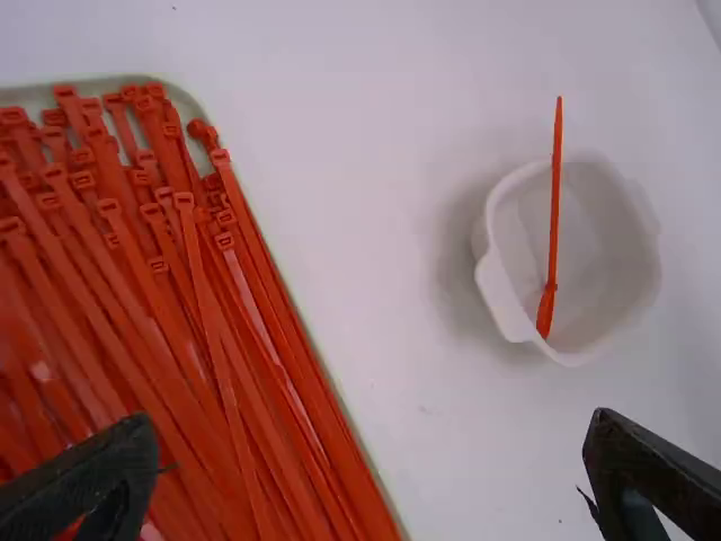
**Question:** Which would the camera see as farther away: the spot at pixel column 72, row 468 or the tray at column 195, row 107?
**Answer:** The tray at column 195, row 107.

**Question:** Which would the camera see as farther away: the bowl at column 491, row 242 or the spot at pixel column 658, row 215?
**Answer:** The spot at pixel column 658, row 215.

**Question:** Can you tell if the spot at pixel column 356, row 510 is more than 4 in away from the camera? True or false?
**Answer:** True.

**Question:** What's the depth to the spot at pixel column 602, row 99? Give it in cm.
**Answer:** ~48.8 cm.

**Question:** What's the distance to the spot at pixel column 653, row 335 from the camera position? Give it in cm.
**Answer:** ~42.6 cm.

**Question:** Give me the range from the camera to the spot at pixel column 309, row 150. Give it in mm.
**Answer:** ~284 mm.

